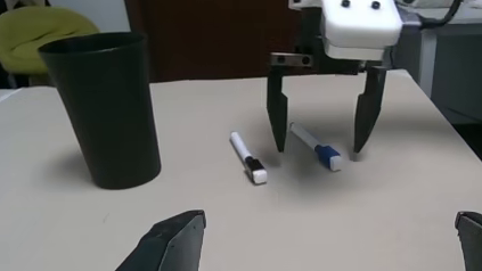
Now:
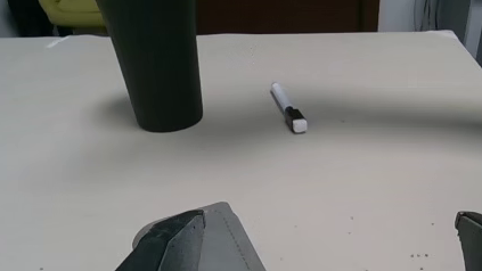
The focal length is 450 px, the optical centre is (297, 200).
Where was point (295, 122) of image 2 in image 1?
[255, 173]
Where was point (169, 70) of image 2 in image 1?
[123, 127]
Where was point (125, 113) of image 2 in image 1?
[80, 170]
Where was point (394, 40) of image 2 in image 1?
[350, 81]
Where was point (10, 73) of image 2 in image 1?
out of view
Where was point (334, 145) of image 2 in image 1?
[295, 194]
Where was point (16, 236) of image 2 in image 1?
out of view
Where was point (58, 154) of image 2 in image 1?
[7, 218]
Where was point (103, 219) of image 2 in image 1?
out of view
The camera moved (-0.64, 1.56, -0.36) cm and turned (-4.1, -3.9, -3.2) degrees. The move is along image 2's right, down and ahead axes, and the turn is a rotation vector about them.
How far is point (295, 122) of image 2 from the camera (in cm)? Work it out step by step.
In image 1: (255, 173)
Lens distortion: small
Without the rotation = (255, 173) rotated by (4.1, 3.9, 3.2) degrees = (288, 139)
Parallax in y = 139 - 122 = 17 px
Pixels from centre = 139 - 200 = -61 px
Depth = (focal length × move down - pixels from centre × move ahead) / parallax = (450 × 1.56 - (-61) × (-0.36)) / 17 = (702 - 21.96) / 17 = 680.04 / 17 = 40.0 cm
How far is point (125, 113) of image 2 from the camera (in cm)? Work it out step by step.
In image 1: (80, 170)
Lens distortion: small
Without the rotation = (80, 170) rotated by (4.1, 3.9, 3.2) degrees = (118, 128)
Parallax in y = 128 - 113 = 15 px
Pixels from centre = 128 - 200 = -72 px
Depth = (focal length × move down - pixels from centre × move ahead) / parallax = (450 × 1.56 - (-72) × (-0.36)) / 15 = (702 - 25.92) / 15 = 676.08 / 15 = 45.1 cm
